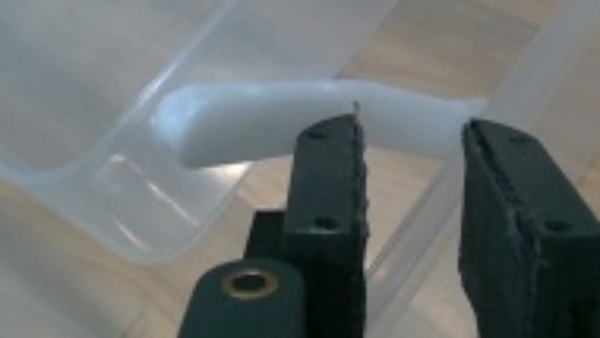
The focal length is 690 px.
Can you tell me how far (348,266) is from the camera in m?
0.077

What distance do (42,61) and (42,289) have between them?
110mm

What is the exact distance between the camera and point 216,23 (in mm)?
286

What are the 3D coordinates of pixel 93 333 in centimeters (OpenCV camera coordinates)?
(-6.7, 5.3, 23.2)

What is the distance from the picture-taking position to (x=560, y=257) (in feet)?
0.237

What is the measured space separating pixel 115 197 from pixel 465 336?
5.34 inches

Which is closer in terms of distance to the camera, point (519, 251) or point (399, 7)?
point (519, 251)

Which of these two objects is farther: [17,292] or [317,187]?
[17,292]

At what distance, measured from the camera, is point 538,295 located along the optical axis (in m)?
0.074

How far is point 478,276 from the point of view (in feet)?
0.308

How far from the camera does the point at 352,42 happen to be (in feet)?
0.859

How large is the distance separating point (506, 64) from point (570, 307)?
17.8cm

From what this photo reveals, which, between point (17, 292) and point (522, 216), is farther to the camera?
point (17, 292)

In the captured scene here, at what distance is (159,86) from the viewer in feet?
0.912

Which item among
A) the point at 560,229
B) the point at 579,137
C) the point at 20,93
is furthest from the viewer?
the point at 20,93

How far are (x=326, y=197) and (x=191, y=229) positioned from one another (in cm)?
16.2

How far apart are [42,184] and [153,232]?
0.054 m

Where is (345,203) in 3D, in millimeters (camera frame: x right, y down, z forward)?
(6, 4, 83)

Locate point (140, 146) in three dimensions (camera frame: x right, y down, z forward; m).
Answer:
(-0.060, -0.009, 0.266)

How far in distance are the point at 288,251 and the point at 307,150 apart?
2.4 centimetres

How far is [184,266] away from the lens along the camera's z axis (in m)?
0.237

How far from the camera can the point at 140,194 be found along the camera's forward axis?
10.03 inches

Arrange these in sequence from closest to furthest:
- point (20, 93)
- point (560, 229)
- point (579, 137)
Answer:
point (560, 229), point (579, 137), point (20, 93)
